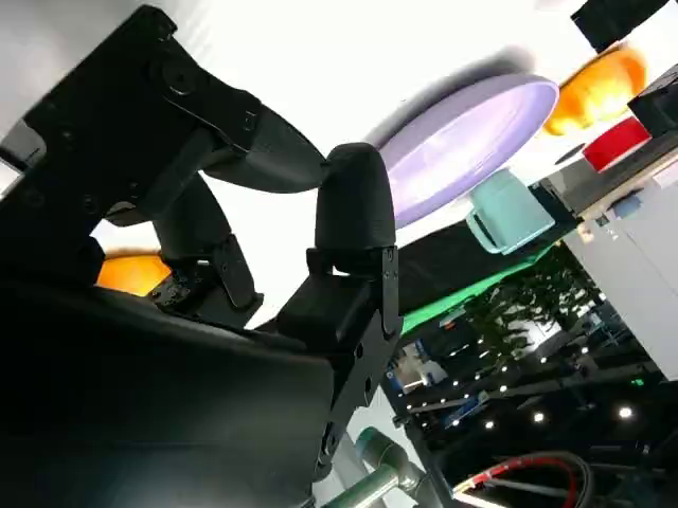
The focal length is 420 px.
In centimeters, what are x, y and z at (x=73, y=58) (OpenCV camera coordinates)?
(-8.6, -6.4, 13.2)

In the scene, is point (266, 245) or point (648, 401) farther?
point (648, 401)

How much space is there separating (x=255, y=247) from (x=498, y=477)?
4.327 m

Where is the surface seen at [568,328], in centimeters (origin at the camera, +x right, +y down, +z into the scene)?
(218.3, 67.8, 393.9)

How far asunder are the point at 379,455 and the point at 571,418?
320.3cm

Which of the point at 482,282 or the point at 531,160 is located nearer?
the point at 531,160

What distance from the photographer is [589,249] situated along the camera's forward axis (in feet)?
8.192

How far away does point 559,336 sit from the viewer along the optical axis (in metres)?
3.981

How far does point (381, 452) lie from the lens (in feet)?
4.612

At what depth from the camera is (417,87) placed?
0.818 ft

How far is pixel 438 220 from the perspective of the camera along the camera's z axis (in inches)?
24.51

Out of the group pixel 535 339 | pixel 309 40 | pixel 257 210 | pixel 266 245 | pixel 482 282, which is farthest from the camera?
pixel 535 339

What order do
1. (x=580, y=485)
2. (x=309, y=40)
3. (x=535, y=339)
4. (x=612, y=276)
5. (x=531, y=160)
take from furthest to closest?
(x=535, y=339)
(x=580, y=485)
(x=612, y=276)
(x=531, y=160)
(x=309, y=40)

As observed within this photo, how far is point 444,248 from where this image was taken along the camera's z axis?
1007 millimetres

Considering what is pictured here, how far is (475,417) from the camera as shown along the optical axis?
423.6cm

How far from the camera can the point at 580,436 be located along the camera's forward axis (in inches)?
145.64

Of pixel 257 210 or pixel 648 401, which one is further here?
pixel 648 401

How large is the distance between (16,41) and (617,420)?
4387 millimetres

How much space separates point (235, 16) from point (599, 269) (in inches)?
112.32

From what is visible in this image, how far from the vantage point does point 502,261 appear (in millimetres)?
1052

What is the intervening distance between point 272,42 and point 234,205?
12.0cm

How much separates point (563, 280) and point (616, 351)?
75.5 centimetres

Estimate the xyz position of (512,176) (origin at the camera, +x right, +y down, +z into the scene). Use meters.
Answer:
(0.228, -0.109, 0.548)
